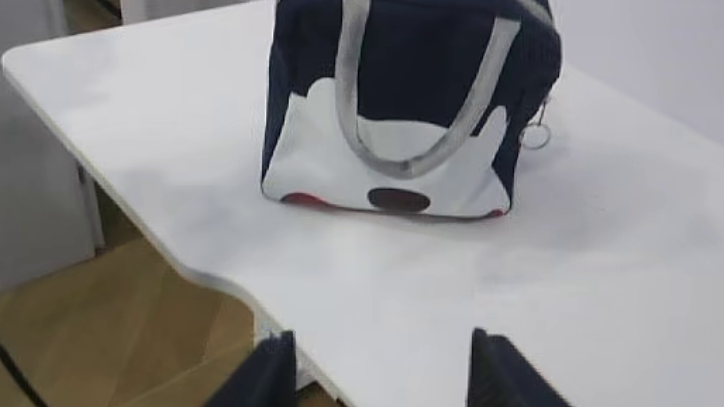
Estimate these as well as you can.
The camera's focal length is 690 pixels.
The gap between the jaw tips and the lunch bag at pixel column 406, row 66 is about 42.2 cm.
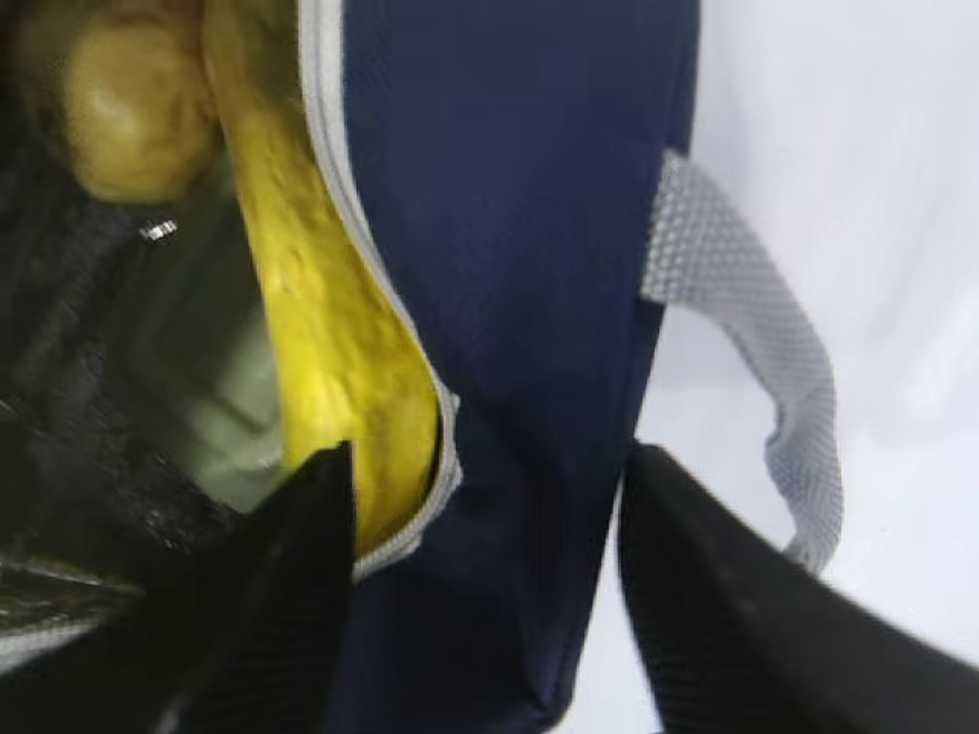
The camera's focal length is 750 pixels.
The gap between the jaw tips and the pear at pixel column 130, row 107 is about 16.7 cm.
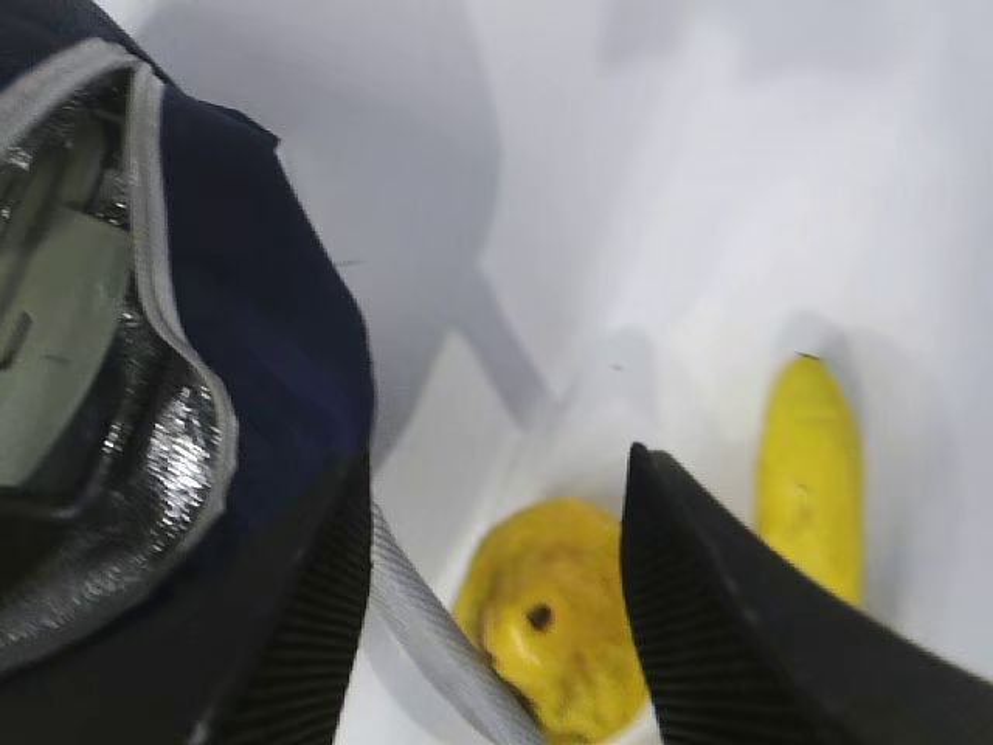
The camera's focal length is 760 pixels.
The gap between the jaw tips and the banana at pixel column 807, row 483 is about 13.5 cm.
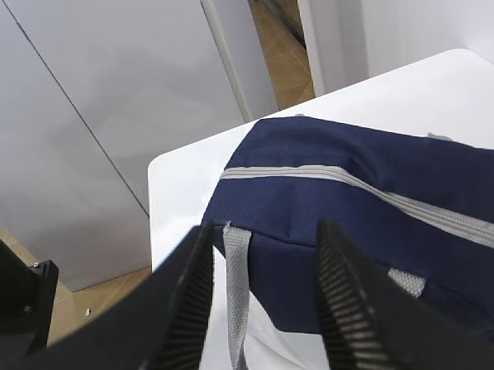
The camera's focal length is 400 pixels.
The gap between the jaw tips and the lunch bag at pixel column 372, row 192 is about 16.2 cm.
